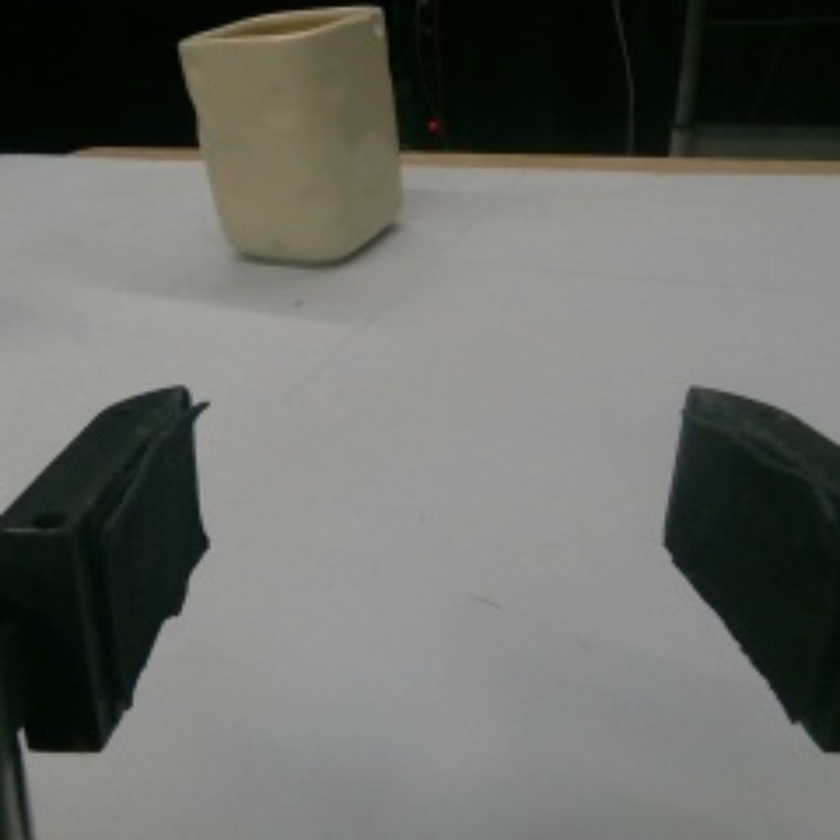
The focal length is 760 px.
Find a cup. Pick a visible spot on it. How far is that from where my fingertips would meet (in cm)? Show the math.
Where the fingertips would meet: pixel (433, 464), depth ~ 11.2 cm
Cup: pixel (288, 68), depth ~ 32.7 cm
Forward = object depth - fingertip depth = 32.7 - 11.2 = 21.5 cm
Right of the fingertips ~ -4.5 cm
Down from the fingertips ~ -15.8 cm
Straight-line distance = sqrt(forward**2 + right**2 + down**2) = sqrt(21.5**2 + (-4.5)**2 + (-15.8)**2) = 27.1 cm
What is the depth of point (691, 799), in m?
0.144
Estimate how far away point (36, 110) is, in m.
1.431
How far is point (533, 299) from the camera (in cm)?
32.8
